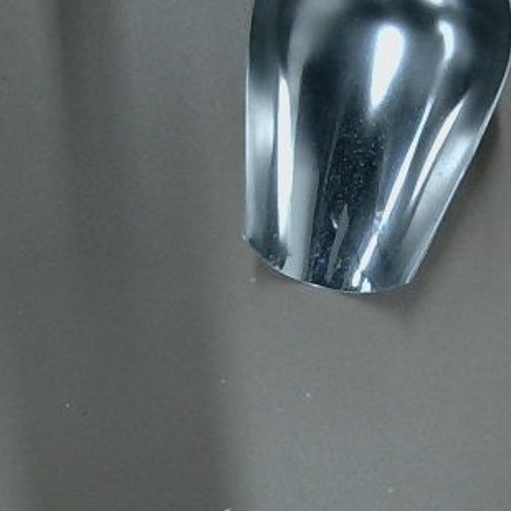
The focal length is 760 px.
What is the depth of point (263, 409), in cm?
32.3
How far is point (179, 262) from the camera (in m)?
0.319
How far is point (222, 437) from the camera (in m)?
0.323
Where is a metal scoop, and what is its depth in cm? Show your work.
Pixel: (384, 27)
Opposite edges: (248, 78), (491, 109)
Apparent size = √((491 - 248)² + (109 - 78)²) = 245 px
Physical size ≈ 9.3 cm
Distance from the camera = focal length × physical size / apparent size = 760 × 9.3 / 245 = 28.8 cm
